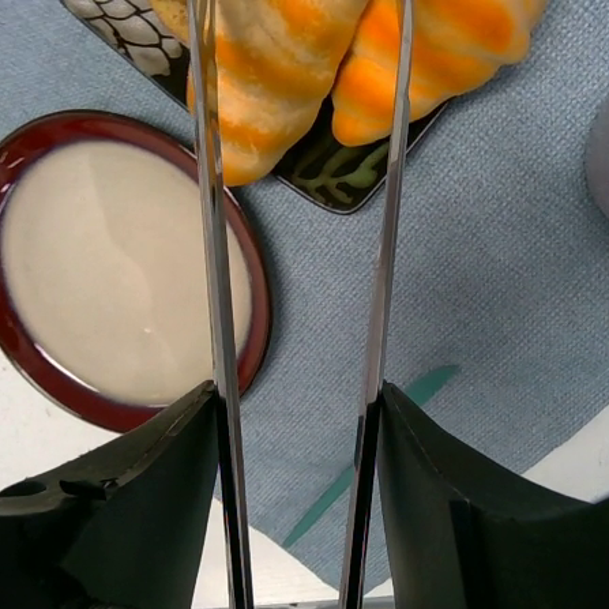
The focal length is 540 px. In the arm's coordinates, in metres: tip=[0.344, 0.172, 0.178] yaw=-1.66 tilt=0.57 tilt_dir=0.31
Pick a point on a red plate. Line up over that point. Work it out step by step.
Red plate: at (32, 142)
Going straight down, the gripper lands at: (381, 266)
Offset right in the picture ≈ -0.201 m
Offset up in the picture ≈ 0.062 m
Picture right, in the arm's axes = (cos(yaw), sin(yaw)) = (cos(-1.66), sin(-1.66)) = (-0.089, -0.996)
Picture up, in the arm's axes = (-sin(yaw), cos(yaw)) = (0.996, -0.089)
Move = offset right × picture right + offset up × picture up = -0.201 × (-0.089, -0.996) + 0.062 × (0.996, -0.089) = (0.080, 0.195) m
Goal = tip + move = (0.344, 0.172) + (0.080, 0.195) = (0.424, 0.367) m
Length of the move = √(0.080² + 0.195²) = 0.211 m
Lined up to begin with (within 0.02 m)? 0.211 ≥ 0.02, so no
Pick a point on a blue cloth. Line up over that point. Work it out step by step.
Blue cloth: at (514, 292)
Going straight down, the gripper lands at: (381, 266)
Offset right in the picture ≈ 0.071 m
Offset up in the picture ≈ -0.012 m
Picture right, in the arm's axes = (cos(yaw), sin(yaw)) = (cos(-1.66), sin(-1.66)) = (-0.089, -0.996)
Picture up, in the arm's axes = (-sin(yaw), cos(yaw)) = (0.996, -0.089)
Move = offset right × picture right + offset up × picture up = 0.071 × (-0.089, -0.996) + (-0.012) × (0.996, -0.089) = (-0.018, -0.070) m
Goal = tip + move = (0.344, 0.172) + (-0.018, -0.070) = (0.326, 0.102) m
Length of the move = √((-0.018)² + (-0.070)²) = 0.072 m
Lined up to begin with (within 0.02 m)? 0.072 ≥ 0.02, so no
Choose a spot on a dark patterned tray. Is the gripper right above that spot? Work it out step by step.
Dark patterned tray: at (335, 176)
Going straight down, the gripper lands at: (381, 266)
Offset right in the picture ≈ -0.023 m
Offset up in the picture ≈ 0.047 m
Picture right, in the arm's axes = (cos(yaw), sin(yaw)) = (cos(-1.66), sin(-1.66)) = (-0.089, -0.996)
Picture up, in the arm's axes = (-sin(yaw), cos(yaw)) = (0.996, -0.089)
Move = offset right × picture right + offset up × picture up = -0.023 × (-0.089, -0.996) + 0.047 × (0.996, -0.089) = (0.049, 0.019) m
Goal = tip + move = (0.344, 0.172) + (0.049, 0.019) = (0.393, 0.191) m
Length of the move = √(0.049² + 0.019²) = 0.053 m
Lined up (within 0.02 m)? 0.053 ≥ 0.02, so no
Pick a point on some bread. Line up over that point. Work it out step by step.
Bread: at (465, 40)
Going straight down, the gripper lands at: (381, 266)
Offset right in the picture ≈ 0.035 m
Offset up in the picture ≈ 0.101 m
Picture right, in the arm's axes = (cos(yaw), sin(yaw)) = (cos(-1.66), sin(-1.66)) = (-0.089, -0.996)
Picture up, in the arm's axes = (-sin(yaw), cos(yaw)) = (0.996, -0.089)
Move = offset right × picture right + offset up × picture up = 0.035 × (-0.089, -0.996) + 0.101 × (0.996, -0.089) = (0.097, -0.044) m
Goal = tip + move = (0.344, 0.172) + (0.097, -0.044) = (0.441, 0.128) m
Length of the move = √(0.097² + (-0.044)²) = 0.107 m
Lined up to begin with (within 0.02 m)? 0.107 ≥ 0.02, so no
